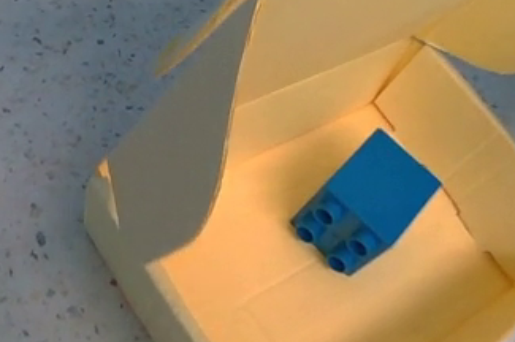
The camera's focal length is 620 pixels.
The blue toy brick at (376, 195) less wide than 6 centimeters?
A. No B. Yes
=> B.
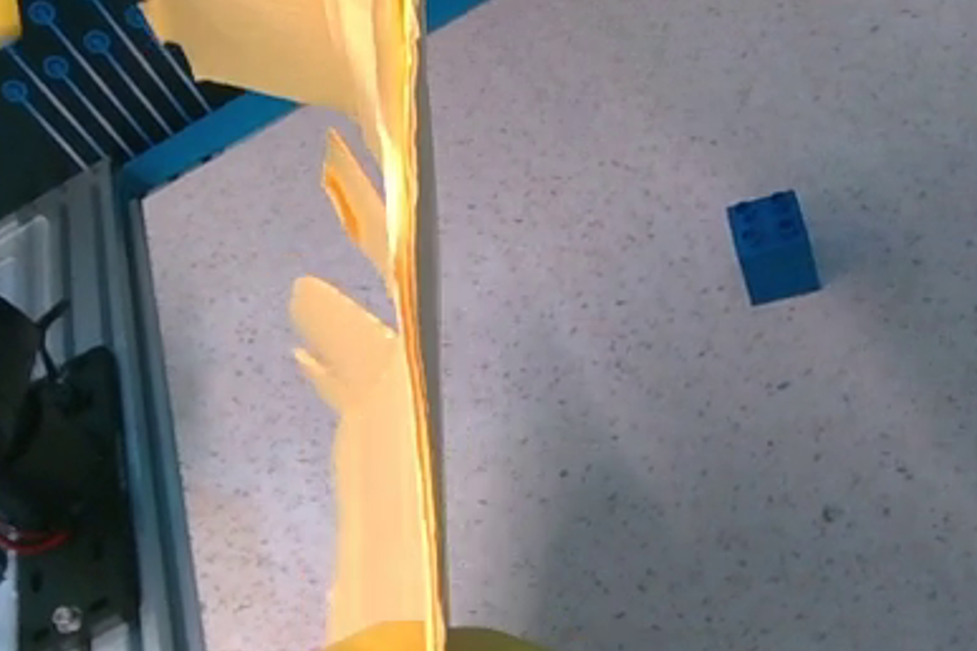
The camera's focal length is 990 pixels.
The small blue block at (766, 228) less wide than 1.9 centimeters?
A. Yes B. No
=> B.
